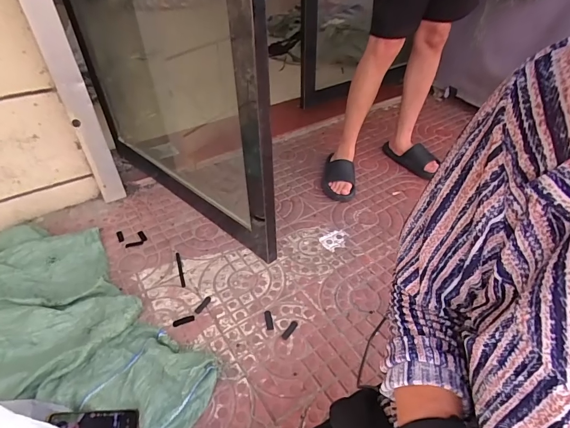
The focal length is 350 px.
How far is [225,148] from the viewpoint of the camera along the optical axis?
1.833 metres

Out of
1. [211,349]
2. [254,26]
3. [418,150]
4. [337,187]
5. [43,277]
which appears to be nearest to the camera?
[254,26]

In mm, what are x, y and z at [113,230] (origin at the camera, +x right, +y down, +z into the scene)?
(-596, 56, 1214)

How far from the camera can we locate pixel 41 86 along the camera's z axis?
3.473ft

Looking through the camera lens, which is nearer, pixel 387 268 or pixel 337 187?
pixel 387 268

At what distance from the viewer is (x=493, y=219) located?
0.654 feet

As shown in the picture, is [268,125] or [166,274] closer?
[268,125]

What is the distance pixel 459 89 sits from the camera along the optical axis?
82.38 inches

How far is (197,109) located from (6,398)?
4.122 ft

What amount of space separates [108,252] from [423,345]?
1.077 meters

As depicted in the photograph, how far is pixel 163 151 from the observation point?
1630 mm

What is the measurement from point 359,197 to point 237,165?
0.523m

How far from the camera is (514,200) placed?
0.188m

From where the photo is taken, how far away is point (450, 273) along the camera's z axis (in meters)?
0.266

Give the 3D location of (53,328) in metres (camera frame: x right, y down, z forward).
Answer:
(-0.581, 0.285, 0.876)

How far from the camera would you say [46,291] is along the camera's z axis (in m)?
1.004

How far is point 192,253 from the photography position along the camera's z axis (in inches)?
43.92

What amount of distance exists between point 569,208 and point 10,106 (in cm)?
134.3

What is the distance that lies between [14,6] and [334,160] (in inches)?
44.47

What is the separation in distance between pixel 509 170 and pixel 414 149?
4.771 ft

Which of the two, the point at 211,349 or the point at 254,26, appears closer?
the point at 254,26

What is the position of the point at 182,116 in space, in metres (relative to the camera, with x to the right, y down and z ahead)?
(-0.470, -0.447, 1.599)

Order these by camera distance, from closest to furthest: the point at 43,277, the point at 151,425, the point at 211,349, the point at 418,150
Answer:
the point at 151,425 < the point at 211,349 < the point at 43,277 < the point at 418,150
